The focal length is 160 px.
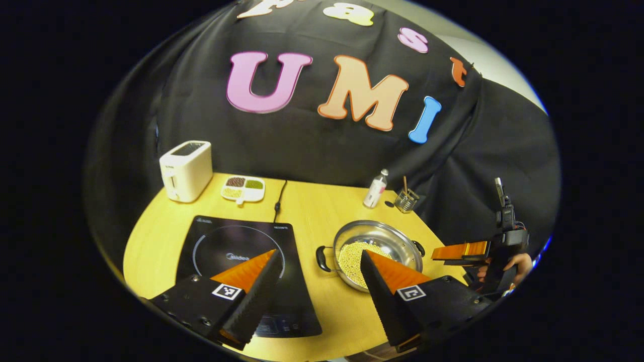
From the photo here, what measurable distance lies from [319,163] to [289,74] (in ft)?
1.392

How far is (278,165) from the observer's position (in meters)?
0.639

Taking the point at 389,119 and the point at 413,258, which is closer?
the point at 413,258

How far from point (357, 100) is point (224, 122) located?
1.677ft

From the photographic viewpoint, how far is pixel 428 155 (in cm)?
75.5

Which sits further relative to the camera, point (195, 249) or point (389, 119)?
point (389, 119)

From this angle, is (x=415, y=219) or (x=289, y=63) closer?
(x=289, y=63)

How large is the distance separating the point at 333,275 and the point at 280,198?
359 millimetres

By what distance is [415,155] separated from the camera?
753mm

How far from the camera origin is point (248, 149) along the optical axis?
1.886ft

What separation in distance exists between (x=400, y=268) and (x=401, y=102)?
2.319ft

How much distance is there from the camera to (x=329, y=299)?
0.264 m

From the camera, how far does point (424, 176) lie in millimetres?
871

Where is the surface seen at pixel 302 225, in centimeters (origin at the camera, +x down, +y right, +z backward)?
(14.8, -6.2, -48.1)

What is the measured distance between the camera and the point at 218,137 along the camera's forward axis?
1.706ft

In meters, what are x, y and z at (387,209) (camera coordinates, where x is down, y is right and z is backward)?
(0.135, 0.299, -0.685)

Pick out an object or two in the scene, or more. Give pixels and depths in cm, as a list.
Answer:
- pot [378, 239]: 45.6 cm
- induction cooktop [217, 240]: 28.1 cm

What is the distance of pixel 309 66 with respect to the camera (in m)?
0.413
